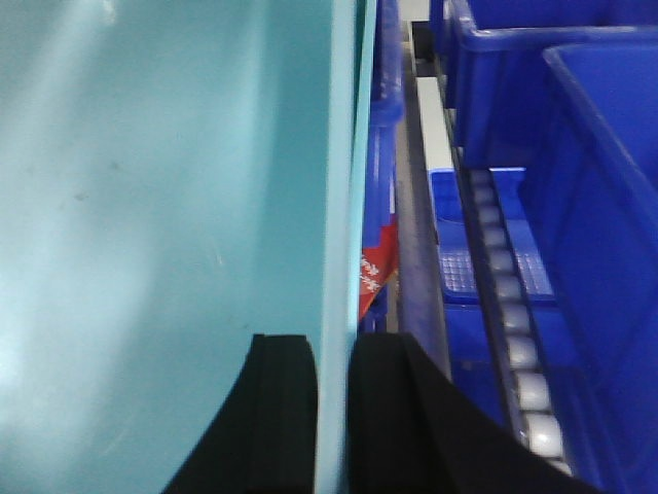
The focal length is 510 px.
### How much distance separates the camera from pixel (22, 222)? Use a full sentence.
Pixel (22, 222) is at a depth of 22.5 centimeters.

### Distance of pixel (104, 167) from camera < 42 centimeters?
yes

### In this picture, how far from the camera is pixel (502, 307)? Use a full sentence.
Pixel (502, 307) sits 49.1 centimeters from the camera.

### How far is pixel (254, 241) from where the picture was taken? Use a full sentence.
The estimated depth of pixel (254, 241) from the camera is 22.0 centimeters.

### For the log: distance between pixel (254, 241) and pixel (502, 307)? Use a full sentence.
The distance of pixel (254, 241) from pixel (502, 307) is about 34.4 centimeters.

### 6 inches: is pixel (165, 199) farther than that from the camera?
yes

